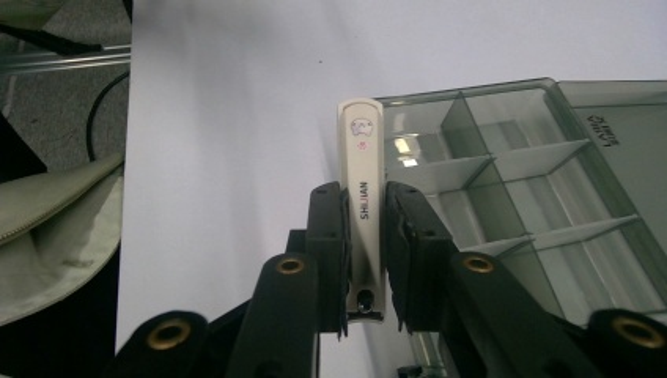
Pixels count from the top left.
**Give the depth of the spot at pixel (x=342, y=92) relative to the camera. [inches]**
10.1 in

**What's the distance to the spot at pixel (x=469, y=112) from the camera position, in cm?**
20.2 cm

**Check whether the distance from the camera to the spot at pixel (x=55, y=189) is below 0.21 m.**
no

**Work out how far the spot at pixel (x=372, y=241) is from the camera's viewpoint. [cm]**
8.9 cm

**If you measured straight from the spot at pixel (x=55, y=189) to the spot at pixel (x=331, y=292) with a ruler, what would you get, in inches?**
12.6 in

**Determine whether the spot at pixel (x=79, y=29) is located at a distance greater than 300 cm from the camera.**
no

